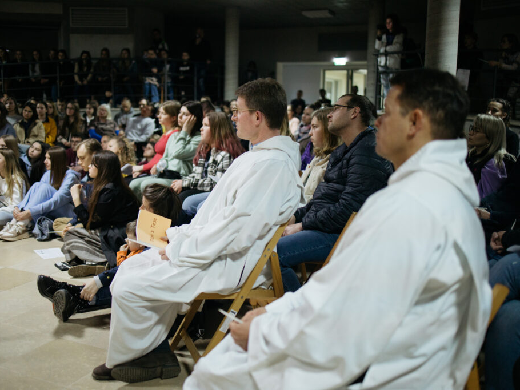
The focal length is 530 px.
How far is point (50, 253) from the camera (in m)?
4.793
